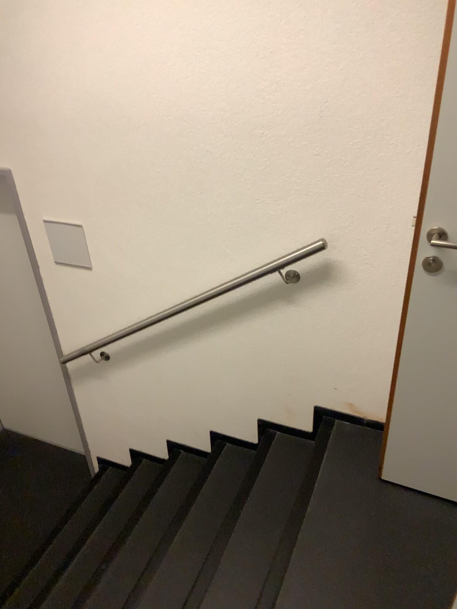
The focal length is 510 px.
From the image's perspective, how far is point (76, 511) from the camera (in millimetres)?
2838

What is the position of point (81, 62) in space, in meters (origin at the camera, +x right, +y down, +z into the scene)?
(-0.53, -0.86, 1.84)

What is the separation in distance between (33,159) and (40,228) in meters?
0.33

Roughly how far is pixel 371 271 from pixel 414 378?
1.34 feet

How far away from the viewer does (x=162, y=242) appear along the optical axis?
2109 mm

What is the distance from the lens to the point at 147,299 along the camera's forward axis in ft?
7.57

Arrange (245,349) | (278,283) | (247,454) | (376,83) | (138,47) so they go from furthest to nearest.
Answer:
(247,454) > (245,349) > (278,283) > (138,47) > (376,83)

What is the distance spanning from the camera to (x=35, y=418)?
3.49m

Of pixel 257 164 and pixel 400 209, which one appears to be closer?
pixel 400 209

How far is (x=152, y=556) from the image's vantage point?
2096mm

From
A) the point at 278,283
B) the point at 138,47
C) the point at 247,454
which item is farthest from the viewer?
the point at 247,454

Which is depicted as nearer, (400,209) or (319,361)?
(400,209)

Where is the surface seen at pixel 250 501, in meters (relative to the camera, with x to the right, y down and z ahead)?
(0.09, 0.82, 2.04)

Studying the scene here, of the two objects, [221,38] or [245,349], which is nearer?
[221,38]

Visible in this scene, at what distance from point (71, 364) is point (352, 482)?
62.0 inches

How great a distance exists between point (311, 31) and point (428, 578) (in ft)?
5.65

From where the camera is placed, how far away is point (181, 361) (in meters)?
2.44

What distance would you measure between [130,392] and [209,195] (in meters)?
1.28

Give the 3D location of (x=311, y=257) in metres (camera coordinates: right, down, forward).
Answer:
(0.31, -0.15, 1.84)

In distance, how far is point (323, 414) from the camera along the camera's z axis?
2.23 metres

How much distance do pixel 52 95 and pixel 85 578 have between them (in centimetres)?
207

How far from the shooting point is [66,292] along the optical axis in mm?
2508

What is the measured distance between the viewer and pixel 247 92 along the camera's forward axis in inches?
65.2
